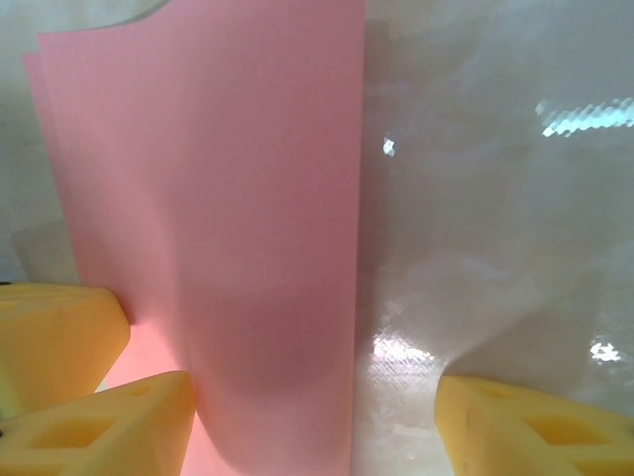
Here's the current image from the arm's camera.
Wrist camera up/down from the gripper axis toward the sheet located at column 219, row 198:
up
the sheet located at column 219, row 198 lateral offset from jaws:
2.2 cm to the left
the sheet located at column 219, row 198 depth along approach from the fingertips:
1.4 cm
